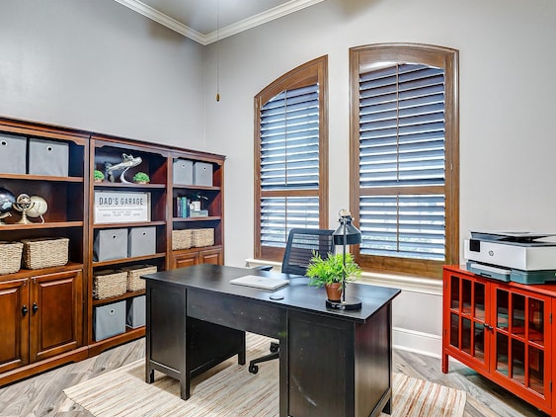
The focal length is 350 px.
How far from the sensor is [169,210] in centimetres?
349

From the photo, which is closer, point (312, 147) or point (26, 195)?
point (26, 195)

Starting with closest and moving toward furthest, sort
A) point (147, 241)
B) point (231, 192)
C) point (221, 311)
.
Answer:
point (221, 311), point (147, 241), point (231, 192)

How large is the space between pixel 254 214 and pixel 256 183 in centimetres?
36

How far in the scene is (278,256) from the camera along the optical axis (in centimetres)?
379

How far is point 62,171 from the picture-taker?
2.71 m

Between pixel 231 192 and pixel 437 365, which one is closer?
pixel 437 365

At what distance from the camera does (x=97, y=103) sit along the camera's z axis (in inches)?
131

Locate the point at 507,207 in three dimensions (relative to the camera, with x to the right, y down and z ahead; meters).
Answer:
(1.69, -0.01, 2.63)

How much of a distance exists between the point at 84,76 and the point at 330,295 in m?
3.02

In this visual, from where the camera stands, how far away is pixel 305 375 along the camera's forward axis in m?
1.79

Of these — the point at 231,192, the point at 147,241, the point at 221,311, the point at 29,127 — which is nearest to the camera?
the point at 221,311

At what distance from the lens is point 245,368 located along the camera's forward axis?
2.69m

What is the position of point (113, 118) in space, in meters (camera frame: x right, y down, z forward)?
(-1.65, -0.91, 3.47)

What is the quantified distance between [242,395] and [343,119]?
248 centimetres

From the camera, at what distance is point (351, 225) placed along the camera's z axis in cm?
191

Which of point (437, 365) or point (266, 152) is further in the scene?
point (266, 152)

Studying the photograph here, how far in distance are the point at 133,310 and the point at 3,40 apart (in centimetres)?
245

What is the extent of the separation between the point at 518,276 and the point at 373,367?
1.02m

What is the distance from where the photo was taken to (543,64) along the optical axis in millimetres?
2500

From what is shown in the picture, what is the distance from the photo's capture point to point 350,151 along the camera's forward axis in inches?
130

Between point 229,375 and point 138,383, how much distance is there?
63 cm

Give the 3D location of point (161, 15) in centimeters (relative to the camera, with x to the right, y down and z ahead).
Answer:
(-128, -212, 381)
